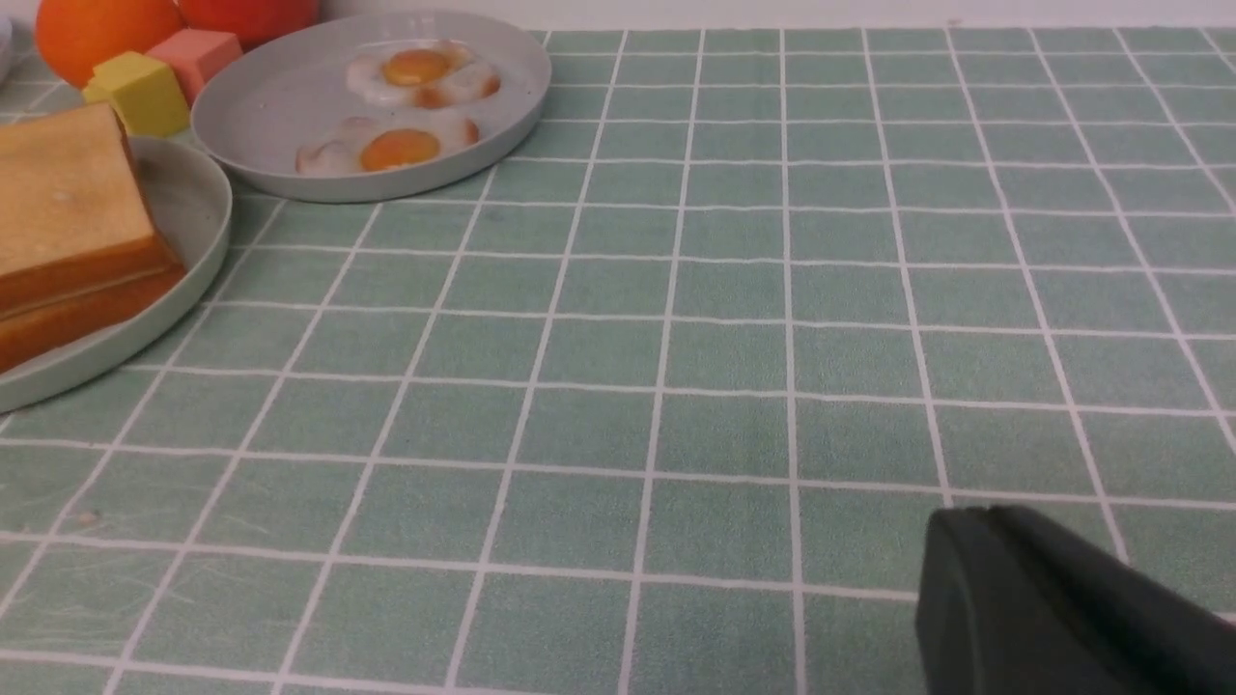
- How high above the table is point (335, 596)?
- about 0 mm
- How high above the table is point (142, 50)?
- about 36 mm
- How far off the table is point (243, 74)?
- about 20 mm
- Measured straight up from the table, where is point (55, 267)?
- about 39 mm
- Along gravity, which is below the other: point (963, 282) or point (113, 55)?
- point (963, 282)
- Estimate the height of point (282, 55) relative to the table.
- about 19 mm
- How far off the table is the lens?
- about 232 mm
